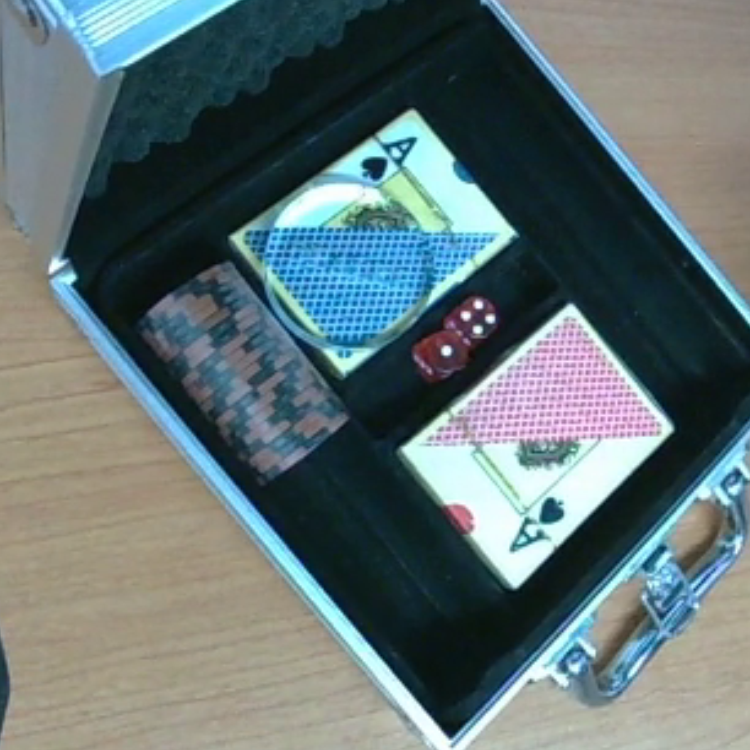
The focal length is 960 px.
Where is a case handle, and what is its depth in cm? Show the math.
Pixel: (672, 591)
Opposite edges: (642, 567), (694, 613)
Apparent span = sqrt((694 - 642)**2 + (613 - 567)**2) = 69 px
Actual span ~ 2.8 cm
Distance from the camera = focal length * actual span / apparent span = 960 * 2.8 / 69 = 39.0 cm
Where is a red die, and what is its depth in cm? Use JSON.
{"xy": [471, 317], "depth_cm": 36.4}
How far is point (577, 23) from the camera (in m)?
0.441
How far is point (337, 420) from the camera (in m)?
0.317
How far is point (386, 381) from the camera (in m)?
0.352
